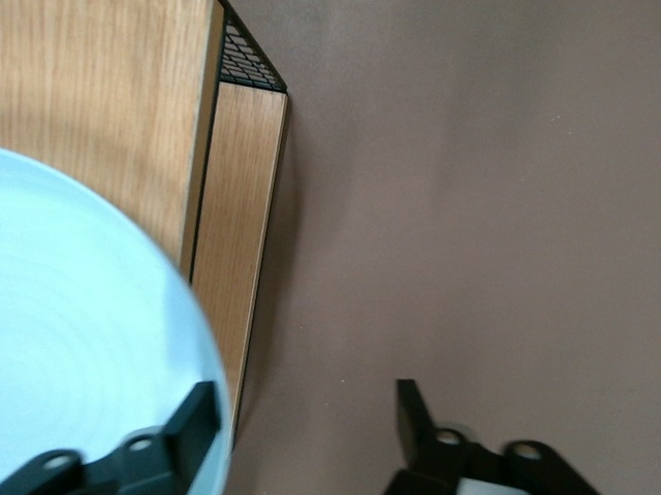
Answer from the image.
the whole plate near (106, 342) sideways distance from gripper:
left by 76 millimetres
gripper line to the whole plate, vertical (wrist cam):
up by 25 millimetres
sensor-to-whole plate distance:
152 millimetres
